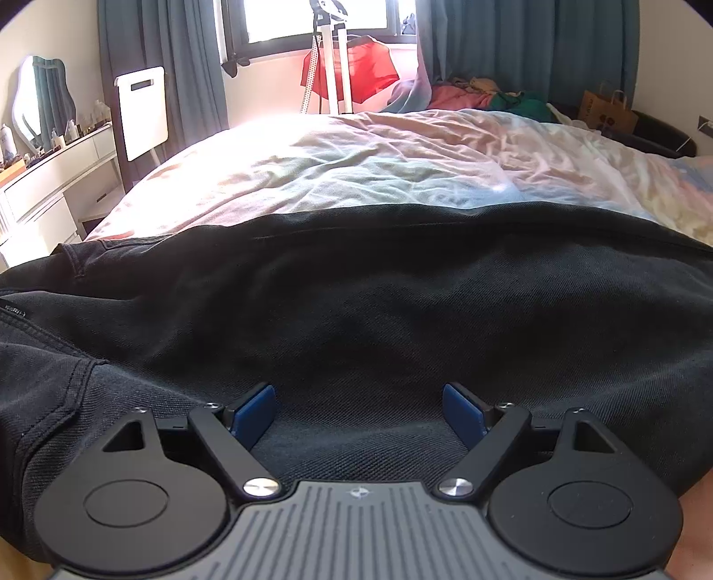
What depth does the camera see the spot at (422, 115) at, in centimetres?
61.8 centimeters

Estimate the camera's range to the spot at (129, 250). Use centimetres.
20.5 centimeters

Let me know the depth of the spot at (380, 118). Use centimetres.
57.3 centimeters

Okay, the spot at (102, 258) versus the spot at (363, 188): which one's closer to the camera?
the spot at (102, 258)

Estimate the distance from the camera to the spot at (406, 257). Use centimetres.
20.1 centimeters

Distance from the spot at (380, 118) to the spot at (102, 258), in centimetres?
55.5 centimeters

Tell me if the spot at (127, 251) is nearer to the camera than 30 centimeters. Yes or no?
yes

